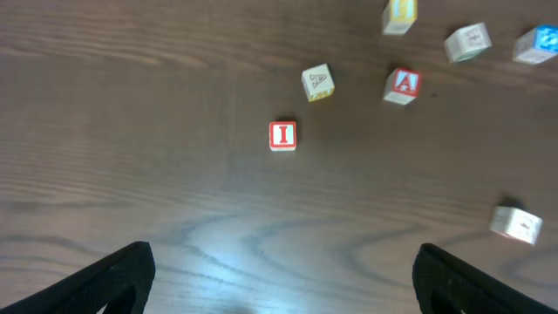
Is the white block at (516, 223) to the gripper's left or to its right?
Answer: right
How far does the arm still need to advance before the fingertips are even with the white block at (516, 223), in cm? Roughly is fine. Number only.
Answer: 17
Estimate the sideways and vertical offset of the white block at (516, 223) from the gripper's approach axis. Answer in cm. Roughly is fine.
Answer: 26 right and 13 down
